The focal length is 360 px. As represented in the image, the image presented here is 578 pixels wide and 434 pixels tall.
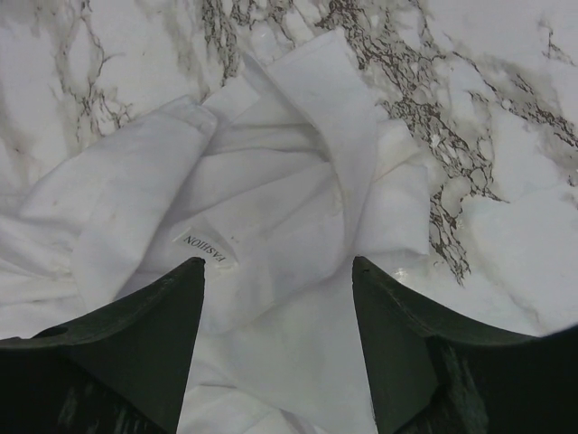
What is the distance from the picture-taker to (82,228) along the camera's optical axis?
0.676 feet

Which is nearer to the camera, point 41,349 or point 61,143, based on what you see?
point 41,349

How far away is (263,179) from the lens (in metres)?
0.217

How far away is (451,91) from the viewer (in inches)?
8.76

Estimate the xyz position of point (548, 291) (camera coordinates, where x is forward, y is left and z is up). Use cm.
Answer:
(21.2, -15.5, -4.4)

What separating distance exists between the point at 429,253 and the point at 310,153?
0.322ft

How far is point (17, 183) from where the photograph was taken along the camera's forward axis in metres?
0.279

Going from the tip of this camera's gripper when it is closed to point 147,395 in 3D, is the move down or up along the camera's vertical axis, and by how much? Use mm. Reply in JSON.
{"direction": "down", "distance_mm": 26}

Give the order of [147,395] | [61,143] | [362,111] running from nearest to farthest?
[147,395] < [362,111] < [61,143]

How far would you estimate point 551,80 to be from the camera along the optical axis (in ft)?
0.697

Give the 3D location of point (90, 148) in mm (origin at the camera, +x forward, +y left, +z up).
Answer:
(217, 124, 43)

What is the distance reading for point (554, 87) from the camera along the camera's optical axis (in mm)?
212

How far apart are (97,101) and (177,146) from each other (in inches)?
4.27

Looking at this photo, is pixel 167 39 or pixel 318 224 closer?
pixel 318 224

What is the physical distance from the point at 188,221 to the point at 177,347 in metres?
0.107

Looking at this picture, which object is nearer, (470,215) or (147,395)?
(147,395)

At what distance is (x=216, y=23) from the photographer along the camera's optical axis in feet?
0.822

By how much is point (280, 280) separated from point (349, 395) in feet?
0.264

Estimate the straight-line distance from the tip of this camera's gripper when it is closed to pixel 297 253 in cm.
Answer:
5.7

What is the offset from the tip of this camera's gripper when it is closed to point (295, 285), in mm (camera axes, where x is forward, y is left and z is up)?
(55, -9, -18)

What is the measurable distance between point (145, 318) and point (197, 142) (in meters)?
0.142

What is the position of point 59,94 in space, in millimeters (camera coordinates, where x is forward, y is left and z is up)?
(273, 181, 97)

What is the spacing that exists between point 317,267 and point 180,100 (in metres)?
0.142

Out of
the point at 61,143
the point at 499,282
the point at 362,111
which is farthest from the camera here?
the point at 61,143

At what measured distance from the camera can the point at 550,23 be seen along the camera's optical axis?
0.213 m

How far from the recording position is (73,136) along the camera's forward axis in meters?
0.270

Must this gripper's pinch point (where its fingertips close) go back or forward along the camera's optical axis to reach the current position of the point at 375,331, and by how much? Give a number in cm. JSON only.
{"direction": "back", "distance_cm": 3.9}
